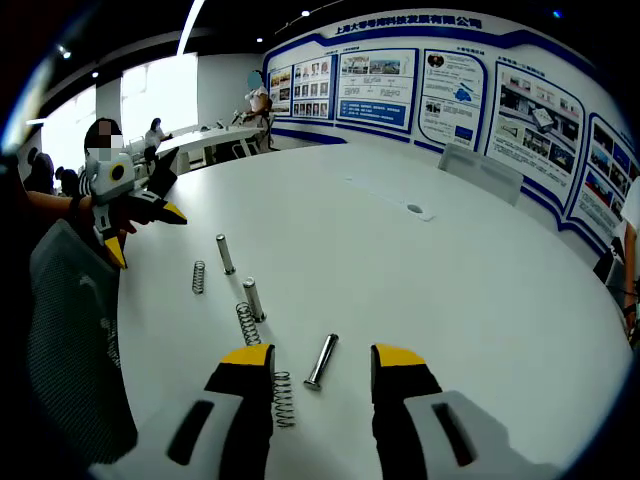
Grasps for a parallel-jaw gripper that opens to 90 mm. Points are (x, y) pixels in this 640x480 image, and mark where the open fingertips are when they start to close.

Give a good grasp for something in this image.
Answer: [[307, 355], [340, 366]]

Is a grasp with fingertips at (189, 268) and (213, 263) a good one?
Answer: Yes

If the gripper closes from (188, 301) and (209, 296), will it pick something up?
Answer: No

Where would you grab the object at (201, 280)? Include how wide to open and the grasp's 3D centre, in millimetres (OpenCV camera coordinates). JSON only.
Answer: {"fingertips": [[188, 278], [211, 272]], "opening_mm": 36, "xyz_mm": [-170, 40, 252]}

